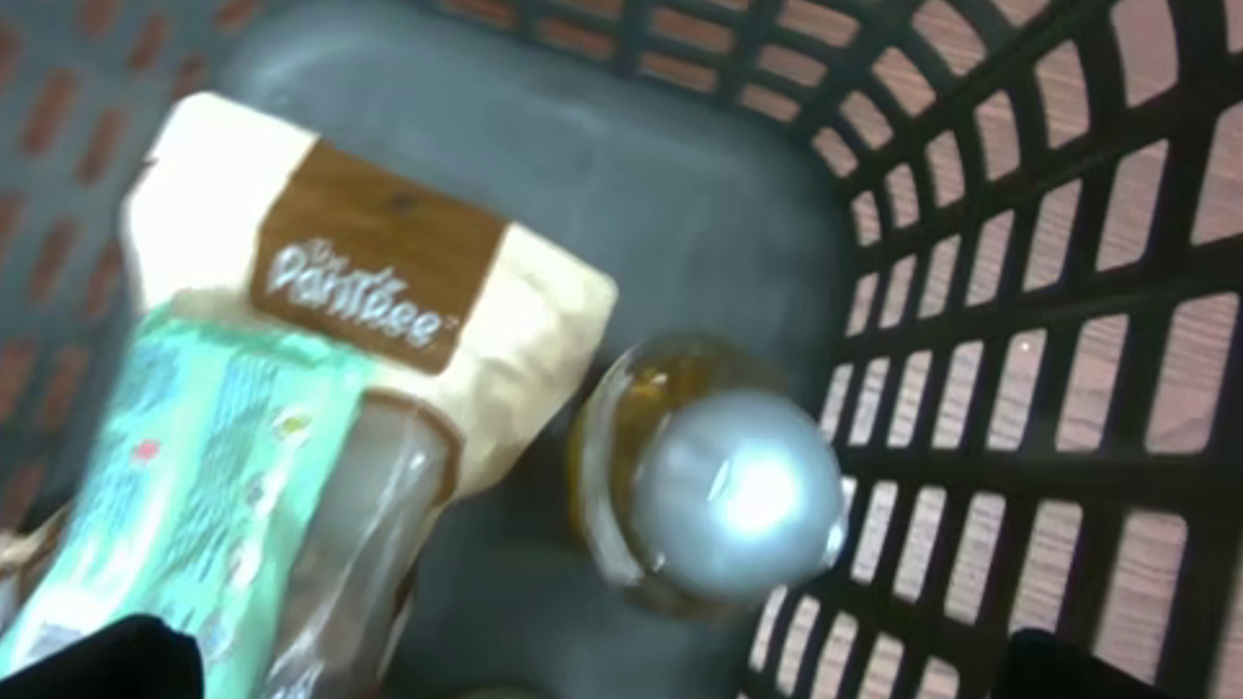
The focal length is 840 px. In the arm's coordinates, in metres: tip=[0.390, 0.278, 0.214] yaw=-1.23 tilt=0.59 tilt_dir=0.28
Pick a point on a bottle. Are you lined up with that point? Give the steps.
Bottle: at (705, 470)
Where the gripper would land: (560, 540)
Error right in the picture ≈ 0.019 m
Error up in the picture ≈ 0.022 m
Picture right, in the arm's axes = (cos(yaw), sin(yaw)) = (cos(-1.23), sin(-1.23)) = (0.334, -0.942)
Picture up, in the arm's axes = (-sin(yaw), cos(yaw)) = (0.942, 0.334)
Move = error right · picture right + error up · picture up = 0.019 · (0.334, -0.942) + 0.022 · (0.942, 0.334) = (0.027, -0.011) m
Target = tip + move = (0.390, 0.278) + (0.027, -0.011) = (0.417, 0.267) m
Length of the move = √(0.027² + (-0.011)²) = 0.029 m
Lined up (within 0.02 m)? 0.029 ≥ 0.02, so no
